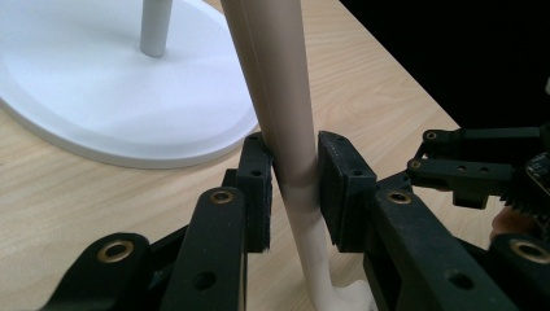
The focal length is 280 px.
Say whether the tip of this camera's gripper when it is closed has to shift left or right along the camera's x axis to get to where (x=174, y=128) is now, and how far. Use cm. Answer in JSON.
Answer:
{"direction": "left", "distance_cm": 8.1}

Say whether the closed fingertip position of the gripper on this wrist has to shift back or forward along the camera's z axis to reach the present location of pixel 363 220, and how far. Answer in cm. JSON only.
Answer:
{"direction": "back", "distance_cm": 2.9}

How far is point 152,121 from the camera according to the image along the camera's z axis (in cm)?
19.4

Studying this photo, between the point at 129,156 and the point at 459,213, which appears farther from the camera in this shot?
the point at 459,213

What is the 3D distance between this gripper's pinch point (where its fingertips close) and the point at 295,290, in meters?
0.115

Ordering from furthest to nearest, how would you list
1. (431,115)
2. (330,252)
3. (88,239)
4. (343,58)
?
(431,115) > (343,58) > (330,252) > (88,239)

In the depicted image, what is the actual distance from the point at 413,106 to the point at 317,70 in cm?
17.2

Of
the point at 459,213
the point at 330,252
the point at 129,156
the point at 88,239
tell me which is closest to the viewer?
the point at 88,239

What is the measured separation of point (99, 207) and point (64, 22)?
0.144 m

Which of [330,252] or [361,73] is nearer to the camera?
[330,252]

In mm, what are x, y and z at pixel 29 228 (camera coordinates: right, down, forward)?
(-124, 37, 141)

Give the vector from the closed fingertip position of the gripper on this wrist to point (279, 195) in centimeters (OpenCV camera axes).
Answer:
(-0.6, 2.9, 10.9)

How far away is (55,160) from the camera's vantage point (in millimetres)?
163

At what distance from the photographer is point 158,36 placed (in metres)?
0.213

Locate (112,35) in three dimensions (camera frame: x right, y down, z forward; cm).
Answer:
(-12.7, -9.4, 21.8)

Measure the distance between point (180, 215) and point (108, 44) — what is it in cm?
14.3

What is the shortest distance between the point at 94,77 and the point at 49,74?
0.078ft

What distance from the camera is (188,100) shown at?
21.8 cm

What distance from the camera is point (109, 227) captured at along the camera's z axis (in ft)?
0.515

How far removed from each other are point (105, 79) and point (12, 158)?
73mm

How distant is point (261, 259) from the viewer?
187mm

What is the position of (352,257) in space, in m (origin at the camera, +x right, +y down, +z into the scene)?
(0.061, 0.080, 0.221)

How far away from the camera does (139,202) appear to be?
17.2 centimetres

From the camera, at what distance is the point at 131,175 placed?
0.584 feet

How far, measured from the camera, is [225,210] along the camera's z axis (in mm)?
68

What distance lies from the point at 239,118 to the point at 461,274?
7.84 inches

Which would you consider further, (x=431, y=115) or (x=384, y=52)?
(x=384, y=52)
